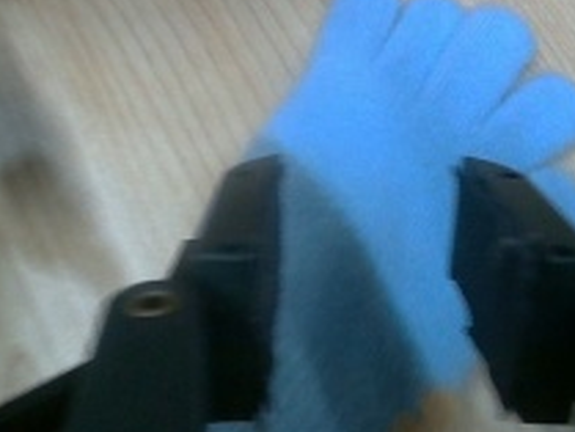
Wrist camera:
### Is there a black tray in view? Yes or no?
No

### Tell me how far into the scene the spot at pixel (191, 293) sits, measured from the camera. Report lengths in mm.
72

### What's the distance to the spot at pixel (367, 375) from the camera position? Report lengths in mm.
115

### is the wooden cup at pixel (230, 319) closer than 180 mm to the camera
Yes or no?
Not in frame

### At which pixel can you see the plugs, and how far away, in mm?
Not in the image

